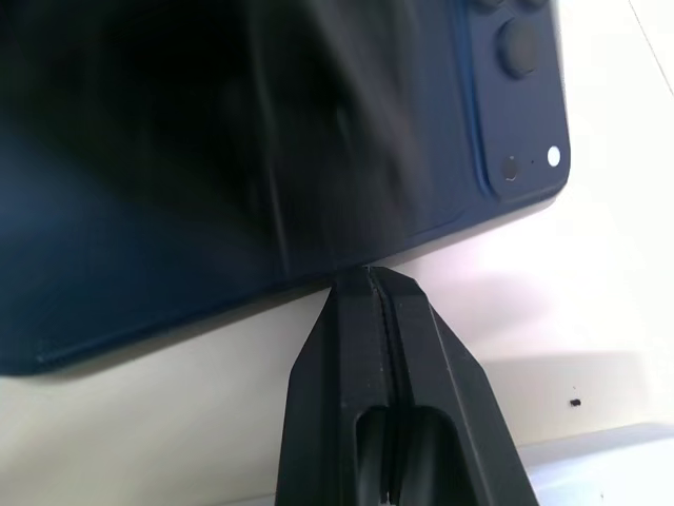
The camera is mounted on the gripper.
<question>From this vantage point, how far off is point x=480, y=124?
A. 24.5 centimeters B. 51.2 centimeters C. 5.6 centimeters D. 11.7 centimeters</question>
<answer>D</answer>
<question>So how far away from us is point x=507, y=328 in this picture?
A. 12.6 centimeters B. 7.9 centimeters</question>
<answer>A</answer>
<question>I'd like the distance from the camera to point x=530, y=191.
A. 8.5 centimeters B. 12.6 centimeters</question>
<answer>B</answer>
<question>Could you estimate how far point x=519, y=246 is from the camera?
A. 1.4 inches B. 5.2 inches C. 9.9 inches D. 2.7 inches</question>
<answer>B</answer>
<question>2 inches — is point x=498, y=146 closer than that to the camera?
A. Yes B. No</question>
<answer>B</answer>
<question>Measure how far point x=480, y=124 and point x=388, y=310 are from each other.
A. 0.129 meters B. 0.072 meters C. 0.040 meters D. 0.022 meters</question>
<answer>B</answer>
